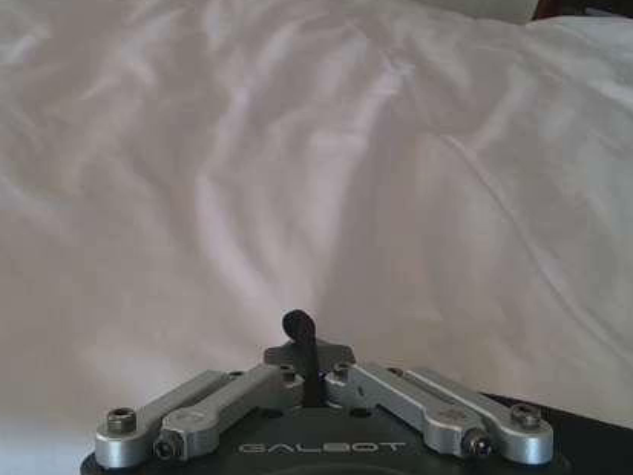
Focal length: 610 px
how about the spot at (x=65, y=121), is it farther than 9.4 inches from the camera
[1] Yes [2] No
[1] Yes
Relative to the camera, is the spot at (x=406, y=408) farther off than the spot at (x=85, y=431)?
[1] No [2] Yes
[1] No
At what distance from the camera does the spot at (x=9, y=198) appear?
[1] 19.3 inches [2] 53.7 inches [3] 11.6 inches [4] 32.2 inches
[3] 11.6 inches
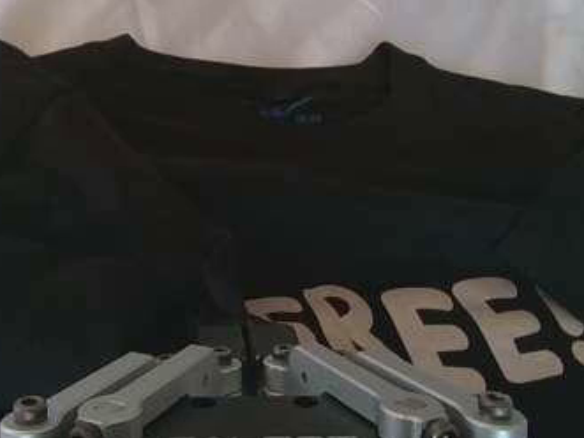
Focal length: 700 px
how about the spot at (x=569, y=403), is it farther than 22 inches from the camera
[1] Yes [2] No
[2] No
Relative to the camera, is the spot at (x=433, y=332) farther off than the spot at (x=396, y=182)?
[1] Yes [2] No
[2] No
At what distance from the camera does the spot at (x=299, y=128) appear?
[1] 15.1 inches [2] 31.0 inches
[1] 15.1 inches
